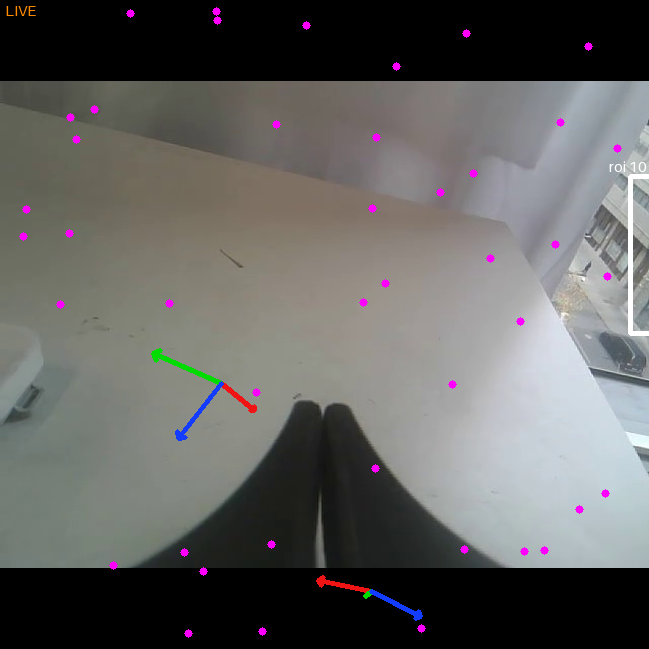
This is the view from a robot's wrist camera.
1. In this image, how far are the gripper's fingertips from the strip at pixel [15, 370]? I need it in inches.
about 9.3 in
